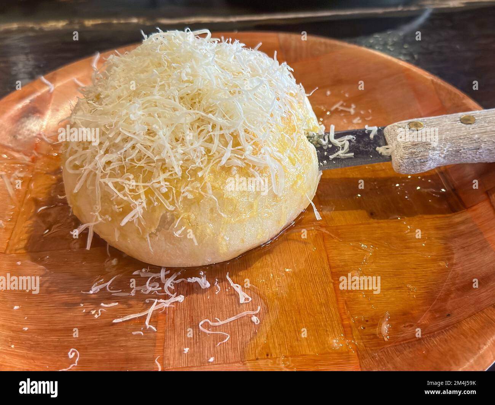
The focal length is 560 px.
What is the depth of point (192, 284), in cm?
22.8
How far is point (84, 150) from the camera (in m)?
0.217
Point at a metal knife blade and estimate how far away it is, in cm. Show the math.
Pixel: (355, 147)
Edge pixels: (318, 158), (386, 142)
Apparent span = √((386 - 318)² + (158 - 142)²) = 70 px
Physical span ≈ 3.1 cm
Depth = focal length × physical span / apparent span = 560 × 3.1 / 70 = 24.8 cm
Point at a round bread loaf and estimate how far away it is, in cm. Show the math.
Pixel: (189, 151)
Edge pixels: (64, 177), (318, 126)
Apparent span = √((318 - 64)² + (177 - 126)²) = 259 px
Physical span ≈ 9.9 cm
Depth = focal length × physical span / apparent span = 560 × 9.9 / 259 = 21.4 cm
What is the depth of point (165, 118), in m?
0.206
